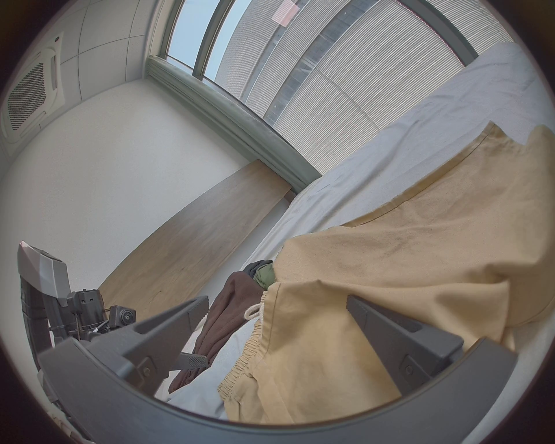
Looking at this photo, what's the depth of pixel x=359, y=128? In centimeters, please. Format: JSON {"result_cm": 78}
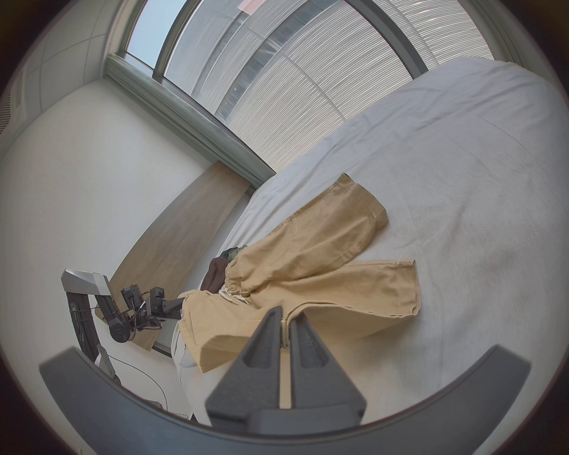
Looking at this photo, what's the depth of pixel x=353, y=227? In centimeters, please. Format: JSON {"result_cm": 24}
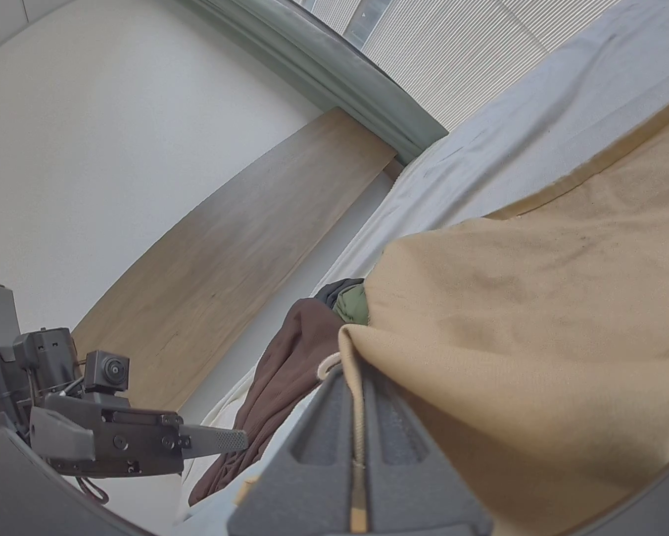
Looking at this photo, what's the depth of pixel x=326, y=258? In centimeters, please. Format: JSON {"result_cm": 92}
